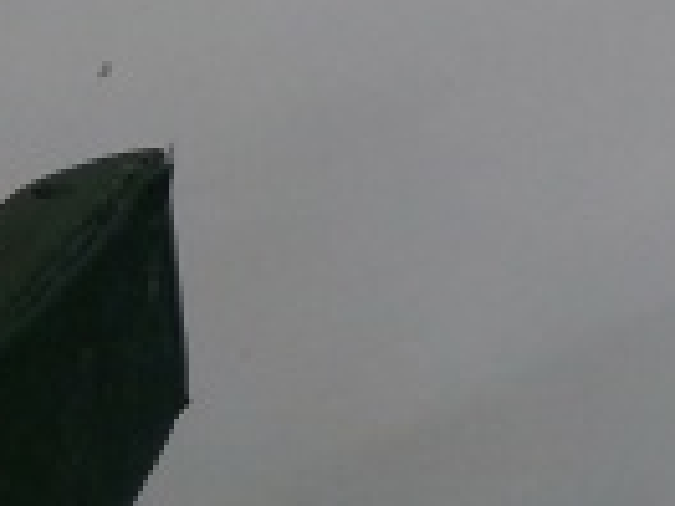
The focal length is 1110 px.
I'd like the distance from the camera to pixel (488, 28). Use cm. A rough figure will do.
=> 22 cm
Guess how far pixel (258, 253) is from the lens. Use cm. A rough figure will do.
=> 20 cm
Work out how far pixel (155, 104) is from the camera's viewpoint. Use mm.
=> 218 mm
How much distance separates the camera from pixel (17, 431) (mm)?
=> 77 mm
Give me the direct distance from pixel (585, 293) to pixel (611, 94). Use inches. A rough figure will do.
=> 2 in
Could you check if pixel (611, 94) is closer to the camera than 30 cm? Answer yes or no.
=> Yes
